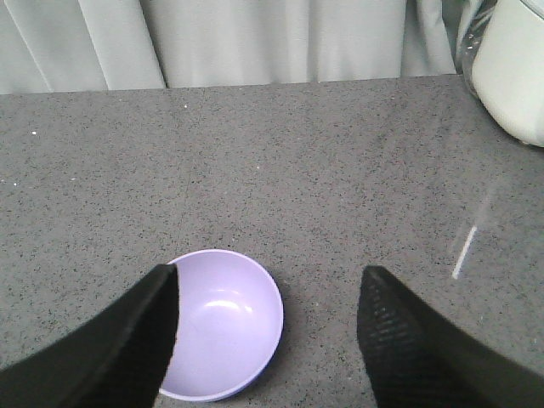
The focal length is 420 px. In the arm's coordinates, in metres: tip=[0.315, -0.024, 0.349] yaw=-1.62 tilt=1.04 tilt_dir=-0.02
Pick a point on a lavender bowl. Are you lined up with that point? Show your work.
Lavender bowl: pixel (231, 306)
Where the gripper would land if lowered straight down: below the image
Error right in the image ≈ -0.046 m
Error up in the image ≈ 0.118 m
Image right, in the arm's axes = (cos(yaw), sin(yaw)) = (cos(-1.62), sin(-1.62)) = (-0.049, -0.999)
Image up, in the arm's axes = (-sin(yaw), cos(yaw)) = (0.999, -0.049)
Move = error right × image right + error up × image up = -0.046 × (-0.049, -0.999) + 0.118 × (0.999, -0.049) = (0.120, 0.040) m
Target = tip + move = (0.315, -0.024) + (0.120, 0.040) = (0.435, 0.016) m
Distance to move = √(0.120² + 0.040²) = 0.126 m
Lined up (within 0.02 m)? 0.126 ≥ 0.02, so no
